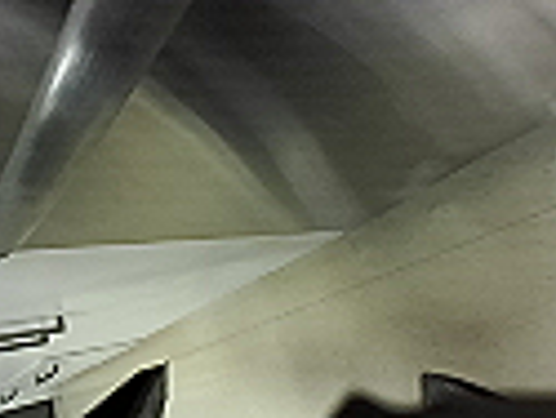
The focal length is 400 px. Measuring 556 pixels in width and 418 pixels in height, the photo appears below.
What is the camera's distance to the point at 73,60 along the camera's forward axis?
14.2cm

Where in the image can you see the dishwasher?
(340,100)

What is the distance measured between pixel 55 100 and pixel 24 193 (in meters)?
0.072

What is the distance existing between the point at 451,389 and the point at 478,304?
73.1 cm

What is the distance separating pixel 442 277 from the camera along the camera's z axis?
2.667 feet

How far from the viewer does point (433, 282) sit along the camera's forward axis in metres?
0.824

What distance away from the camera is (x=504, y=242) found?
745 mm

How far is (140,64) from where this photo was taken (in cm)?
15.2

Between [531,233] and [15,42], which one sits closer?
[15,42]

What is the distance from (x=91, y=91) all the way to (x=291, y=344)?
3.317ft

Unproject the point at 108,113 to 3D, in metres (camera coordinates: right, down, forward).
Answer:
(-0.072, -0.041, 0.167)

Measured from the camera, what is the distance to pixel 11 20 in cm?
17.3

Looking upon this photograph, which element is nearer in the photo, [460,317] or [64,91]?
[64,91]

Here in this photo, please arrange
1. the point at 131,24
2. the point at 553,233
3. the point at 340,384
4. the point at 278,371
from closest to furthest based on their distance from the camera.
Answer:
the point at 131,24, the point at 553,233, the point at 340,384, the point at 278,371

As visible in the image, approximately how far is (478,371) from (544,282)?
7.92 inches

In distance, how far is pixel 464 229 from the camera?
0.789m

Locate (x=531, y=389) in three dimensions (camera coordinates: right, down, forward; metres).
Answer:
(0.423, 0.303, 0.713)

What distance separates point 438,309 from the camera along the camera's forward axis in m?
0.819
